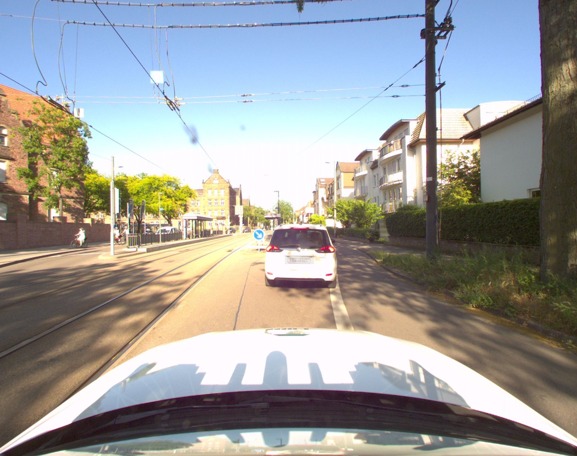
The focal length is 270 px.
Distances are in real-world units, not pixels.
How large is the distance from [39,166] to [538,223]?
3974 cm

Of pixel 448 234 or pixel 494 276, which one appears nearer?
pixel 494 276

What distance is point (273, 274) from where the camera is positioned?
21.0 feet

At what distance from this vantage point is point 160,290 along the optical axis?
22.4ft

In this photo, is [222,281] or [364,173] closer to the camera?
[222,281]

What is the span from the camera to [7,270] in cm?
1056

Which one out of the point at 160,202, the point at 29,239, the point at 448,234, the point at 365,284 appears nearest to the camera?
the point at 365,284

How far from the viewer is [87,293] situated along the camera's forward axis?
6.52 meters

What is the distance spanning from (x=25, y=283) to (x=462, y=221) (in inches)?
626

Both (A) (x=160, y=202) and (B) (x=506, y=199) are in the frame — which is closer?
(B) (x=506, y=199)

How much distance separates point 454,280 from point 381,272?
333cm

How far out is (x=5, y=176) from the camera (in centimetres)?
3047

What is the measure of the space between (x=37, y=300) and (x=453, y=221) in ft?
47.9

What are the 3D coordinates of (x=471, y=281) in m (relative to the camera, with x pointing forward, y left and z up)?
(5.68, -3.79, -1.09)

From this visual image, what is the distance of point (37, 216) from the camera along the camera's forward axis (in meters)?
33.3

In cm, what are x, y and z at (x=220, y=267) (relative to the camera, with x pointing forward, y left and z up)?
(1049, 266, -152)

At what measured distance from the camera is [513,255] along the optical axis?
604cm

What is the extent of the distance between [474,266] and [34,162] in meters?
41.4

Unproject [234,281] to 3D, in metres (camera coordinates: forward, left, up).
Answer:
(7.72, 1.56, -1.51)

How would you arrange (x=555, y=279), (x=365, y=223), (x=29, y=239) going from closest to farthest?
1. (x=555, y=279)
2. (x=29, y=239)
3. (x=365, y=223)

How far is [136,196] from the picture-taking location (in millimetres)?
52431

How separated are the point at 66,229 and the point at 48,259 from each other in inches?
537

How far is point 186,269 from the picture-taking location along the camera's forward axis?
33.2 ft
